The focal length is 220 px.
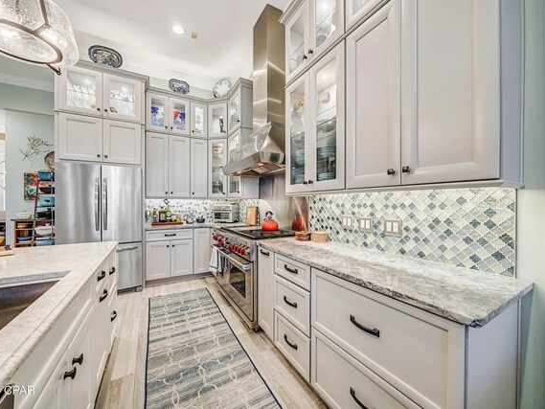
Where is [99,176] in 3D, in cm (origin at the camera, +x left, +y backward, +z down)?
(229, -292, -37)

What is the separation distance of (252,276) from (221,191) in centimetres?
218

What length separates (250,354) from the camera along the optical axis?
185cm

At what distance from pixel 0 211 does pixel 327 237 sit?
9.07 m

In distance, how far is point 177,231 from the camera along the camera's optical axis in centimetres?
351

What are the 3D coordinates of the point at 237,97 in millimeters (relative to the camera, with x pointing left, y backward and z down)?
(572, -3553, -1717)

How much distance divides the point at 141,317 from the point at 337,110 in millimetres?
2834

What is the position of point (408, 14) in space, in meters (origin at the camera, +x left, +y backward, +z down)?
(-0.69, -1.12, -0.96)

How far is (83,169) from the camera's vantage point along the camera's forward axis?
9.30 feet

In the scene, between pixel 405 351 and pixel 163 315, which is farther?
pixel 163 315

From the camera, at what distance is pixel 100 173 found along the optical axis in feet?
9.59

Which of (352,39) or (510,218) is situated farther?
(352,39)

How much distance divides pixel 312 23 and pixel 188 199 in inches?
126

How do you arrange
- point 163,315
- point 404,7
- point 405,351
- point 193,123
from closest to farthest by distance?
point 405,351 < point 404,7 < point 163,315 < point 193,123

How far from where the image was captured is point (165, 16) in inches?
106

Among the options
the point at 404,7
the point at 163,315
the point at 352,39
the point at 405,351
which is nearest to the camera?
the point at 405,351

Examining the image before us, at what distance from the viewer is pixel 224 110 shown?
387 cm

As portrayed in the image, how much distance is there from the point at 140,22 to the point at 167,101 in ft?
3.27

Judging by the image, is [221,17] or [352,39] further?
[221,17]

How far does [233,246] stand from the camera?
2.46 meters

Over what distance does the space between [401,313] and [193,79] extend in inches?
183

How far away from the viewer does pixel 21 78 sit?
11.6 feet

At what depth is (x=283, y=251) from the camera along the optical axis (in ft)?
5.56
